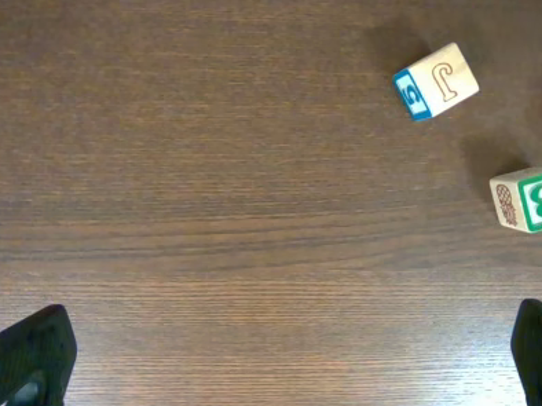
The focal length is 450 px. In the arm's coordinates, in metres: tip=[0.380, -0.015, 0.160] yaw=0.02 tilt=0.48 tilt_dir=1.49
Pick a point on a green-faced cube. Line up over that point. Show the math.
Green-faced cube: at (535, 208)
Going straight down, the gripper lands at: (279, 231)
Error right in the image ~ 0.139 m
Error up in the image ~ 0.016 m
Image right, in the arm's axes = (cos(yaw), sin(yaw)) = (cos(0.02), sin(0.02)) = (1.000, 0.020)
Image up, in the arm's axes = (-sin(yaw), cos(yaw)) = (-0.020, 1.000)
Move = error right * image right + error up * image up = 0.139 * (1.000, 0.020) + 0.016 * (-0.020, 1.000) = (0.139, 0.019) m
Target = tip + move = (0.380, -0.015) + (0.139, 0.019) = (0.519, 0.004) m
Length of the move = sqrt(0.139**2 + 0.019**2) = 0.140 m
Lined up to begin with (within 0.02 m)? 0.140 >= 0.02, so no
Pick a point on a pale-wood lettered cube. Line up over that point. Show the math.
Pale-wood lettered cube: at (435, 84)
Going straight down, the gripper lands at: (279, 231)
Error right in the image ~ 0.082 m
Error up in the image ~ 0.082 m
Image right, in the arm's axes = (cos(yaw), sin(yaw)) = (cos(0.02), sin(0.02)) = (1.000, 0.020)
Image up, in the arm's axes = (-sin(yaw), cos(yaw)) = (-0.020, 1.000)
Move = error right * image right + error up * image up = 0.082 * (1.000, 0.020) + 0.082 * (-0.020, 1.000) = (0.080, 0.084) m
Target = tip + move = (0.380, -0.015) + (0.080, 0.084) = (0.460, 0.069) m
Length of the move = sqrt(0.080**2 + 0.084**2) = 0.116 m
Lined up to begin with (within 0.02 m)? 0.116 >= 0.02, so no
